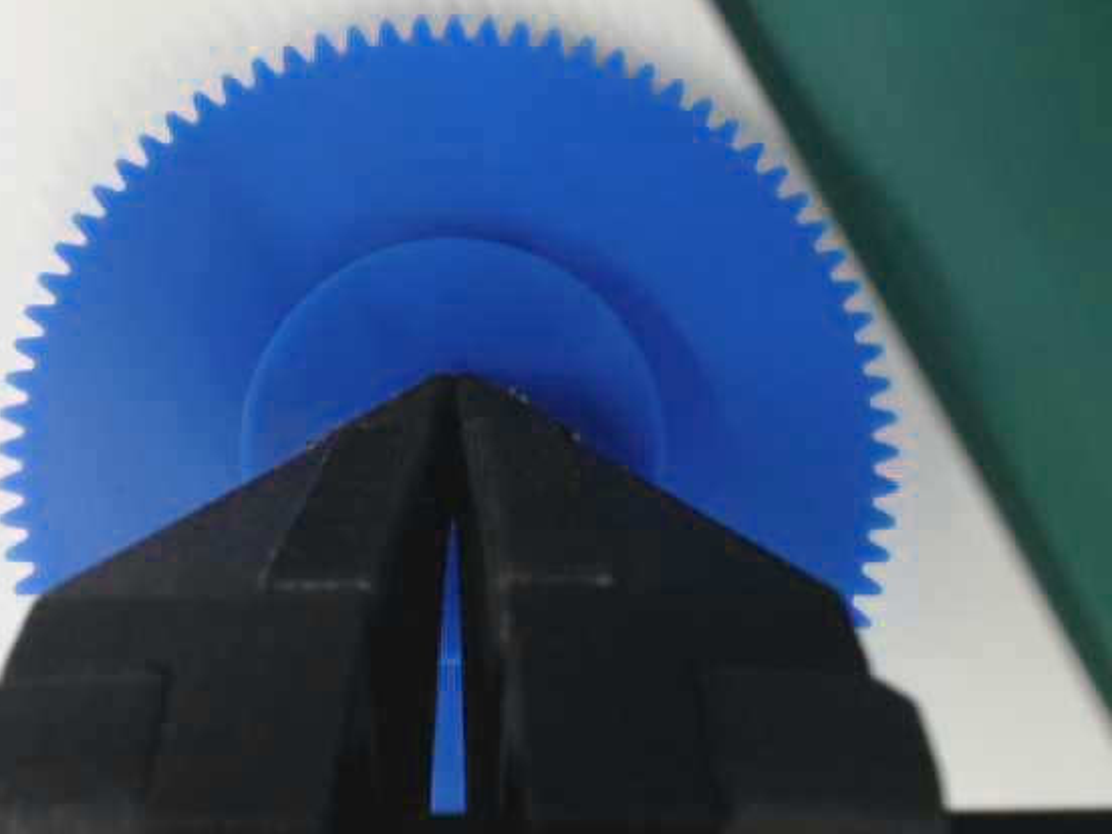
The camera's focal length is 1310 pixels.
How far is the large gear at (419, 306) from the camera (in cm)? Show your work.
Real size ~ 10.5 cm
Opposite edges: (50, 305), (843, 309)
Apparent size = sqrt((843 - 50)**2 + (309 - 305)**2) = 793 px
Depth = focal length * real size / apparent size = 1310 * 10.5 / 793 = 17.3 cm
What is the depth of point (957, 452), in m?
0.197
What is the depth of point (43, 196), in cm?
20.1
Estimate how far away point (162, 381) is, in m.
0.172
